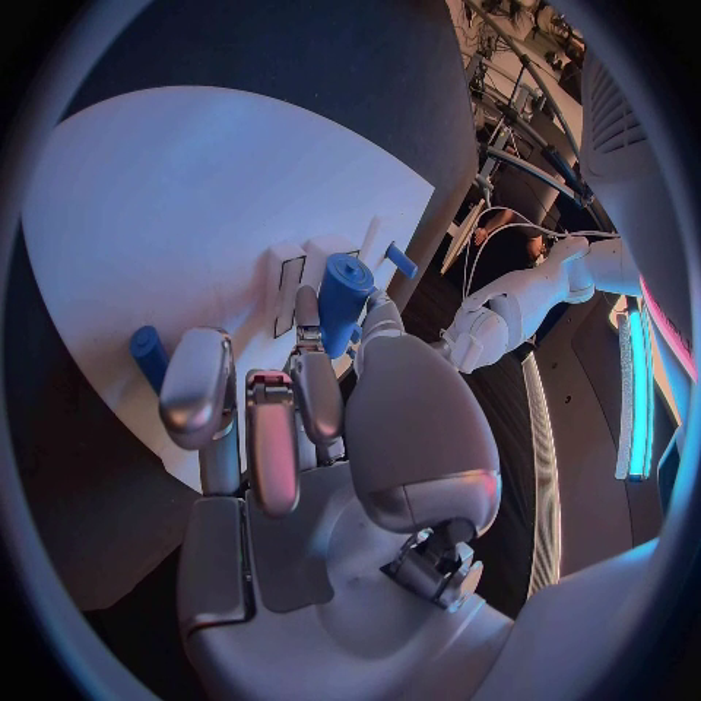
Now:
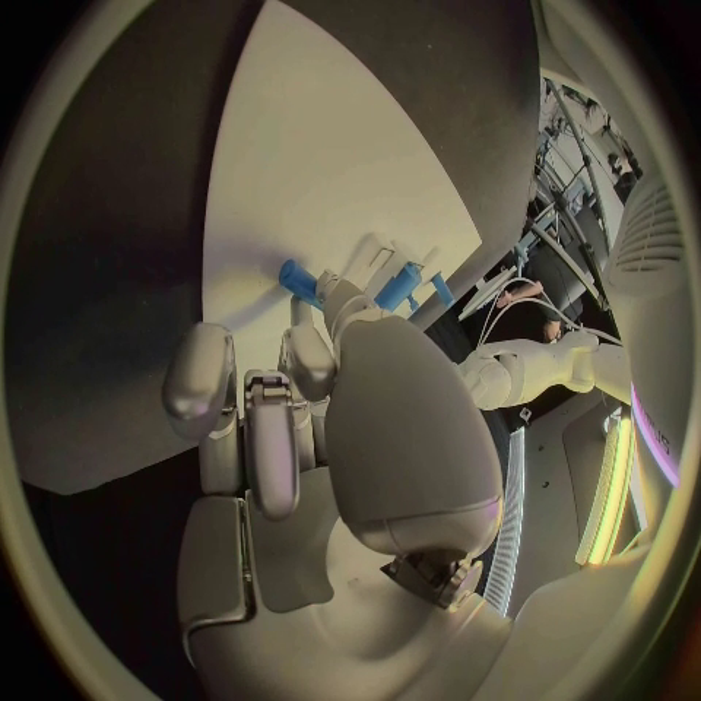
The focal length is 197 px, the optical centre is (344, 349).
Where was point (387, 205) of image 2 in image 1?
[271, 209]
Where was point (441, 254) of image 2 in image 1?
[384, 223]
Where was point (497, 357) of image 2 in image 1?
[486, 304]
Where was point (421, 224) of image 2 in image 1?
[338, 204]
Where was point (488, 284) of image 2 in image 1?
[461, 226]
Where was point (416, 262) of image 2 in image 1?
[348, 249]
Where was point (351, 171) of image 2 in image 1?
[191, 207]
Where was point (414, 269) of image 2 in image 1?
[347, 262]
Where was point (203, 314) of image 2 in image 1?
[132, 426]
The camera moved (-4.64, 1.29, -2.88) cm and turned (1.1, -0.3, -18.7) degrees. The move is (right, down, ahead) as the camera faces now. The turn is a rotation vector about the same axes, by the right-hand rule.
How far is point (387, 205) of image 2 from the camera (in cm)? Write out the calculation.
In image 1: (271, 209)
Lens distortion: too large to triangulate
Estimated depth ~ 11.9 cm
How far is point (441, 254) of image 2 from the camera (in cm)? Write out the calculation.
In image 1: (384, 223)
Lens distortion: too large to triangulate
Estimated depth ~ 22.5 cm
